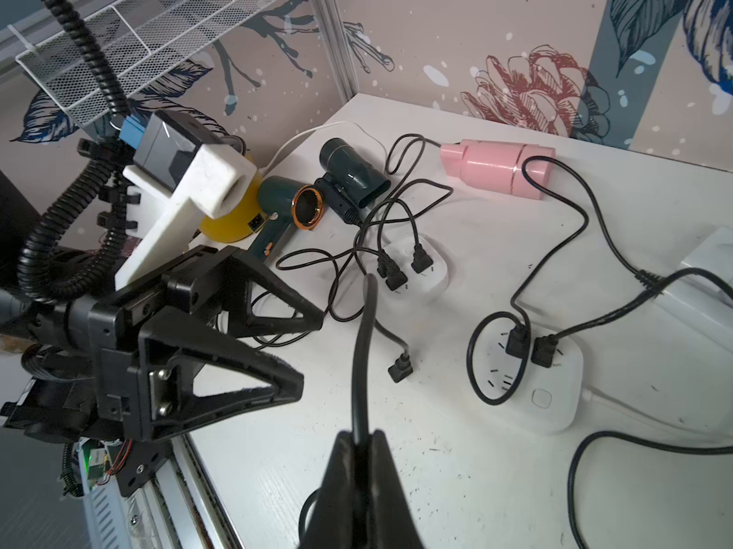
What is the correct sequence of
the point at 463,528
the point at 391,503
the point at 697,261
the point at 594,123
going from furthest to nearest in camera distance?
1. the point at 594,123
2. the point at 697,261
3. the point at 463,528
4. the point at 391,503

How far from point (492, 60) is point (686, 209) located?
1.206ft

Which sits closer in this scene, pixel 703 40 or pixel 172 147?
pixel 172 147

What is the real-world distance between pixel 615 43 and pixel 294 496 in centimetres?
68.4

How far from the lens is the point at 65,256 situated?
0.601 ft

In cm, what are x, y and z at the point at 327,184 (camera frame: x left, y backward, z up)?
(7.4, -57.6, 15.8)

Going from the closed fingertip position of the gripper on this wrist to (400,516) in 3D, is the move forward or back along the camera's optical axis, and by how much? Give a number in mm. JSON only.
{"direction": "back", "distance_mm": 32}

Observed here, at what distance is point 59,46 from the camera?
0.42m

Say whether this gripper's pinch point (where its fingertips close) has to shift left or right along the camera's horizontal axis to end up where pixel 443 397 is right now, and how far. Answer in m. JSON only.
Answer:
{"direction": "right", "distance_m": 0.089}

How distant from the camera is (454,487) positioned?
0.31 meters

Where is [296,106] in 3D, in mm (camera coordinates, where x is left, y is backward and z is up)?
(176, -765, 393)

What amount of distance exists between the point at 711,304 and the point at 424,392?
0.967 ft

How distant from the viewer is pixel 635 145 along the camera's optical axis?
0.49 m

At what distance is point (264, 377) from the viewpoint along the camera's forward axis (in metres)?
0.16

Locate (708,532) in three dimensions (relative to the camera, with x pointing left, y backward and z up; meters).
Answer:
(-0.273, -0.253, -0.192)

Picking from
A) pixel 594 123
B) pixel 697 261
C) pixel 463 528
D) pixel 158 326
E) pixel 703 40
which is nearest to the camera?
pixel 158 326

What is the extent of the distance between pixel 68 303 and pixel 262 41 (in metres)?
0.68

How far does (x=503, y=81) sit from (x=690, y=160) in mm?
301

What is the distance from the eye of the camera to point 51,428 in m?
0.34

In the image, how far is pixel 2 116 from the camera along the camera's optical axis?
17.44 inches

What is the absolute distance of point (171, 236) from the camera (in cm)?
16.9

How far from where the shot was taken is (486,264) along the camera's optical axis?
0.43 meters

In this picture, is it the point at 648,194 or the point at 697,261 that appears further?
the point at 648,194

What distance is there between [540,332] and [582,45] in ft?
1.32

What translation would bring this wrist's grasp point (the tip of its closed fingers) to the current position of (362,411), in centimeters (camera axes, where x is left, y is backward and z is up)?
(0.0, 0.2, 1.1)

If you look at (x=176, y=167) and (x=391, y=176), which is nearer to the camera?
(x=176, y=167)

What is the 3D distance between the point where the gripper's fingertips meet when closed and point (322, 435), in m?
0.31
